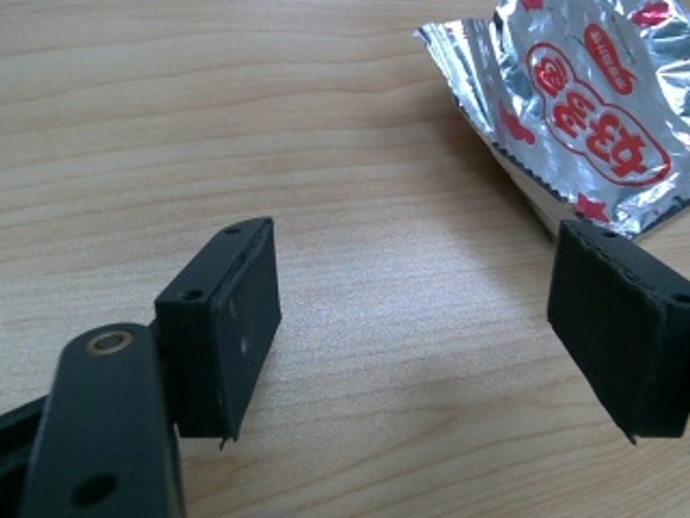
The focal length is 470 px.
Input: Estimate depth: the surface at 654,67. Tell me briefly.
Output: Maybe 7.1 in.
Input: From the camera, how far is the surface at 475,367? Answer in a sentence.
Output: The depth is 4.9 in.
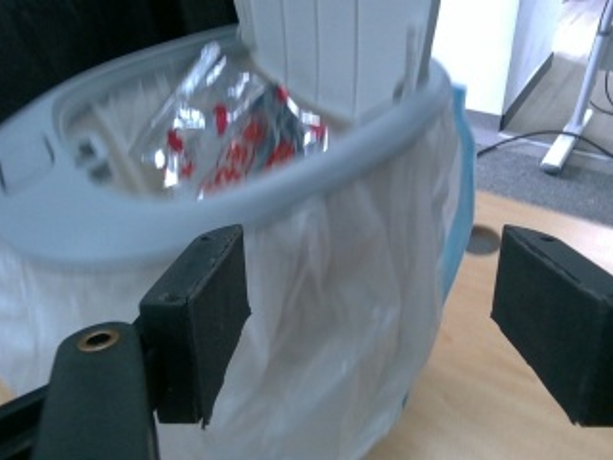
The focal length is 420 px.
Input: Estimate depth: the surface at 464,340. Tell me briefly.
Output: Maybe 13.9 in.
Input: From the camera, how far is the surface at 204,298? Answer in a sentence.
Output: The depth is 3.0 in.
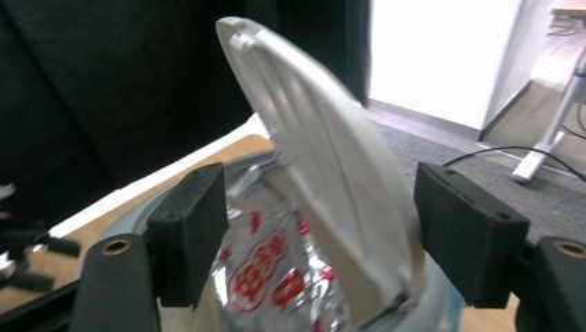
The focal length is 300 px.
Input: Estimate depth: the surface at 368,93. Tell me briefly.
Output: Maybe 75.6 in.
Input: From the camera, how far is the surface at 560,202? Answer in a sentence.
Output: The depth is 49.3 in.
